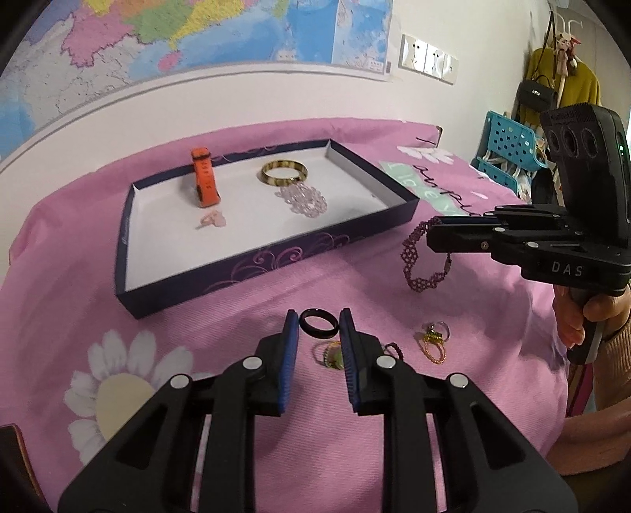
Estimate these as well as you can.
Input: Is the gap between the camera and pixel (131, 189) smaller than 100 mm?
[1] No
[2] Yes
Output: [1]
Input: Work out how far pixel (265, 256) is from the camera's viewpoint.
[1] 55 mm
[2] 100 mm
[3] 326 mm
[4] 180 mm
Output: [4]
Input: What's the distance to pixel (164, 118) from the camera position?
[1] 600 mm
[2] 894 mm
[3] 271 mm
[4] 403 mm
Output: [3]
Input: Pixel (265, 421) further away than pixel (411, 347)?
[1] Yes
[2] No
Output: [2]
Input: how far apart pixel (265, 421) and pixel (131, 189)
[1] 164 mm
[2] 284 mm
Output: [2]
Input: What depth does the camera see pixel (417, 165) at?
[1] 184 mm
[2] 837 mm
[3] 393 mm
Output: [3]
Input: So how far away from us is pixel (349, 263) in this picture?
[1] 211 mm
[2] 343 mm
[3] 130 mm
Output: [1]
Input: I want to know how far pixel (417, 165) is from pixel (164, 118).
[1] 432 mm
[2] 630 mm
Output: [1]
